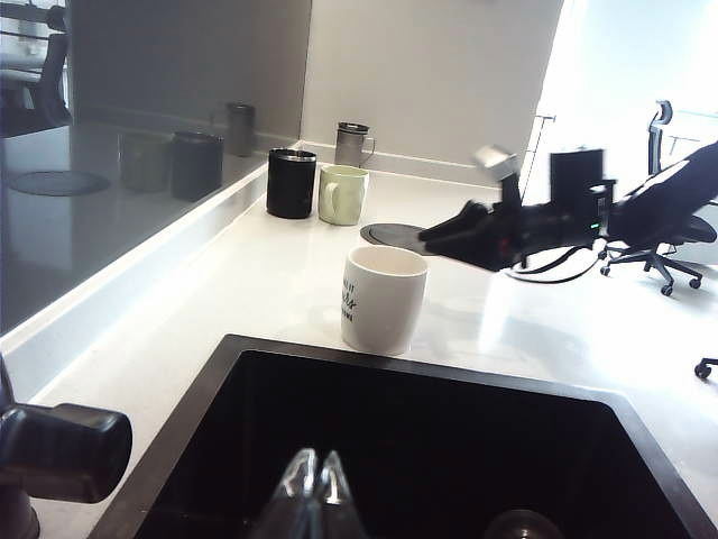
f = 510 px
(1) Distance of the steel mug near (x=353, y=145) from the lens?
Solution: In this image, the depth of the steel mug near (x=353, y=145) is roughly 50.9 in.
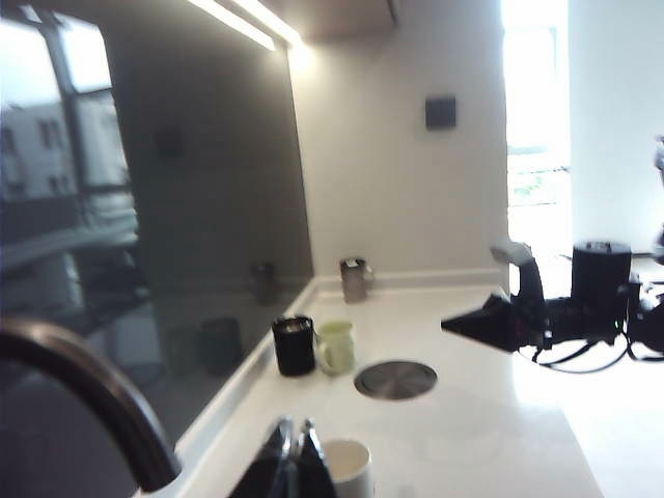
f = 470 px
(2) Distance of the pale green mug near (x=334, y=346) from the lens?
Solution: In this image, the depth of the pale green mug near (x=334, y=346) is roughly 38.1 in.
